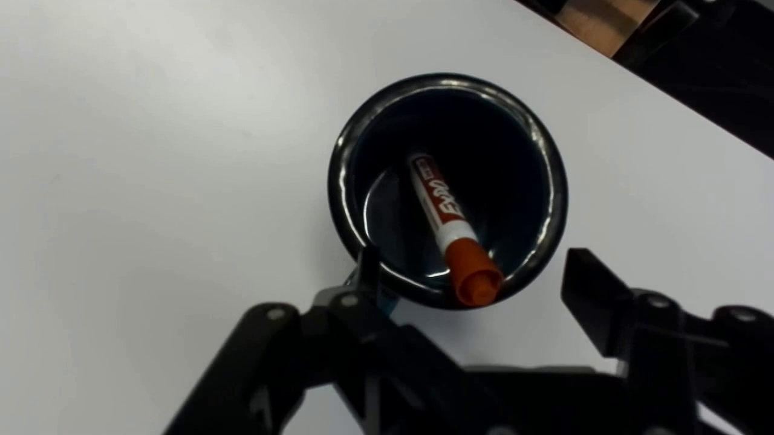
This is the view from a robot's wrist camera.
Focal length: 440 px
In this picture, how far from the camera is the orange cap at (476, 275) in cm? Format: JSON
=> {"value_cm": 17.3}
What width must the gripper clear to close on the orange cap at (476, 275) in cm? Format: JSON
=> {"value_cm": 1.8}
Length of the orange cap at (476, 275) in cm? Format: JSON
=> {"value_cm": 2.9}
